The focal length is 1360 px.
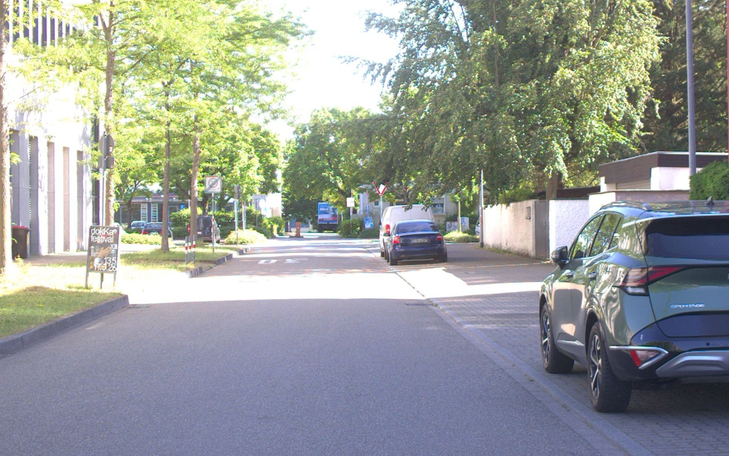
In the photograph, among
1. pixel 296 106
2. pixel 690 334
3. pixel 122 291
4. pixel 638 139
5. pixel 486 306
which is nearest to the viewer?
pixel 690 334

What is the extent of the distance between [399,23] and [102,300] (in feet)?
71.8

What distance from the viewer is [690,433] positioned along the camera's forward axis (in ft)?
31.9

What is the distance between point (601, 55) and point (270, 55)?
21.7 m

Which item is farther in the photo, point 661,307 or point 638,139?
point 638,139

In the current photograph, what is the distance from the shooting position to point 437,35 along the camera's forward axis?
139 feet

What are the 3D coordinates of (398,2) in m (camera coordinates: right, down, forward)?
(1.12, -7.30, 44.33)

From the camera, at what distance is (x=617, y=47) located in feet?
143

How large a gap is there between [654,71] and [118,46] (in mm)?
14369

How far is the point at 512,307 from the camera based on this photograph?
75.1 feet

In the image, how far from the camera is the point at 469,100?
38194 millimetres

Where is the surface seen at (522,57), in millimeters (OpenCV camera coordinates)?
(4957, -5313, 42616)

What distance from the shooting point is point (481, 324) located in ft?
64.6

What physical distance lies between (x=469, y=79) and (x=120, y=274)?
13.3 metres

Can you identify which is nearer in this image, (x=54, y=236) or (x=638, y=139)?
(x=638, y=139)

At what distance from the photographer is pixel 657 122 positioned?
4330 cm

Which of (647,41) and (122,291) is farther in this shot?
(647,41)

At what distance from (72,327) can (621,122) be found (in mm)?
29043

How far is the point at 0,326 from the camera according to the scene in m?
17.1

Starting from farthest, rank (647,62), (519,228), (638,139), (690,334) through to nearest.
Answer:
(519,228)
(638,139)
(647,62)
(690,334)

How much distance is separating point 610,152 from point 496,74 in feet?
13.0

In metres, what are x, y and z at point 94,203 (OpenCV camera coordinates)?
(-11.48, -1.05, 57.75)

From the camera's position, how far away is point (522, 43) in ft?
133
